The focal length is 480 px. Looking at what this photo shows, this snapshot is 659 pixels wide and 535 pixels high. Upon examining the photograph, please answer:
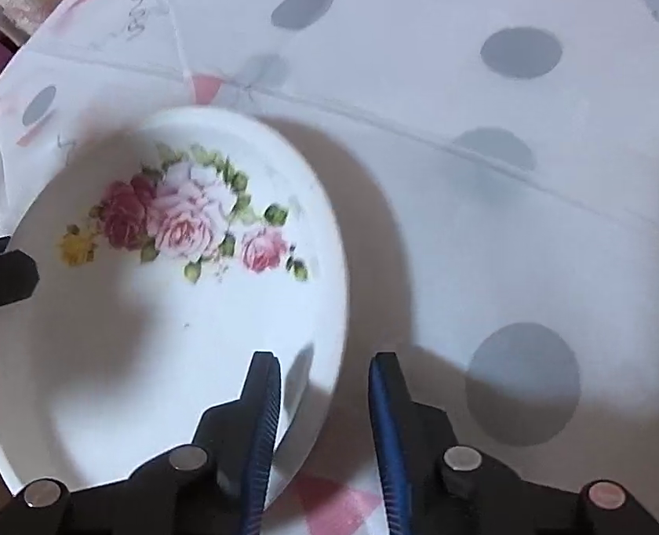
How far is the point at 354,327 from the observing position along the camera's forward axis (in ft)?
0.451

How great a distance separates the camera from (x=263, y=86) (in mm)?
185

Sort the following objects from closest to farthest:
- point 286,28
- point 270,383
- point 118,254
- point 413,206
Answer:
1. point 270,383
2. point 413,206
3. point 118,254
4. point 286,28

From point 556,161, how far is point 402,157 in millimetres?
50

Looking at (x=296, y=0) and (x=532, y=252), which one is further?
(x=296, y=0)

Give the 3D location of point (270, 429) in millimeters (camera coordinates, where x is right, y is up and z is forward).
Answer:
(-13, -35, 101)

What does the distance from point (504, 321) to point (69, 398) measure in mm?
146

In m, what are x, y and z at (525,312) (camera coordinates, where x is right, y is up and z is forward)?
(0.053, -0.013, 0.123)

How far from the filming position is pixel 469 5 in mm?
169

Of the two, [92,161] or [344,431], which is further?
[92,161]

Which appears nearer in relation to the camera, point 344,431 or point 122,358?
point 344,431

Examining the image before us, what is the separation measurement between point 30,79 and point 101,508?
1.039 ft

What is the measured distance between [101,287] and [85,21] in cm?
22.8

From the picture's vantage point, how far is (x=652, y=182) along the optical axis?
0.122m

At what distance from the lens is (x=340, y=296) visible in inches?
4.88

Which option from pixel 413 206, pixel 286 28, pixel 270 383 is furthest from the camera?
pixel 286 28

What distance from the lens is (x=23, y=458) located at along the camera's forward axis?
5.16 inches

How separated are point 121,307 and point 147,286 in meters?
0.013

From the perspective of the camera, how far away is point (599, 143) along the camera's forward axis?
0.132 metres

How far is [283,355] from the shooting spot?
134 millimetres

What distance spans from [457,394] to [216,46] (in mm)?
184

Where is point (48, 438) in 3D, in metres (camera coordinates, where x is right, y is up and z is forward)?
(-0.099, -0.062, 0.142)

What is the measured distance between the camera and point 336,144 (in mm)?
163
